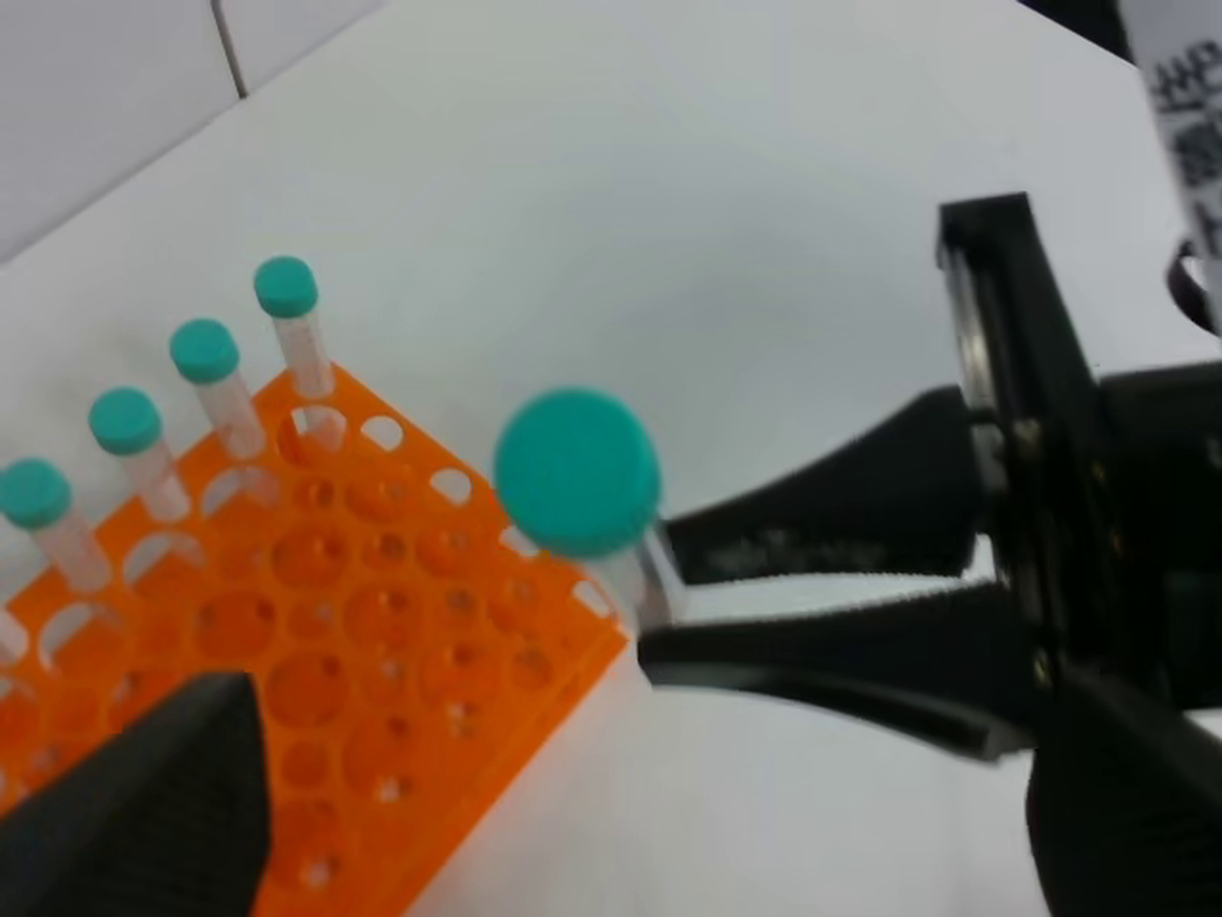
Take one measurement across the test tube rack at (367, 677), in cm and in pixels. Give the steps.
True span ~ 15.4 cm
Edge pixels: (99, 527), (465, 834)
Span in the image = sqrt((465 - 99)**2 + (834 - 527)**2) = 478 px
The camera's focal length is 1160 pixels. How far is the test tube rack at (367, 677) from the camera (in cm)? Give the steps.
Depth = focal length * true span / span in the image = 1160 * 15.4 / 478 = 37.4 cm
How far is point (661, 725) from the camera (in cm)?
43.8
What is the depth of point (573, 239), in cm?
53.3
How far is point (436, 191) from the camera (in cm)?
54.1
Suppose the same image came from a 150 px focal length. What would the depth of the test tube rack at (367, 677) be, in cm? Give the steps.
Depth = focal length * true span / span in the image = 150 * 15.4 / 478 = 4.8 cm
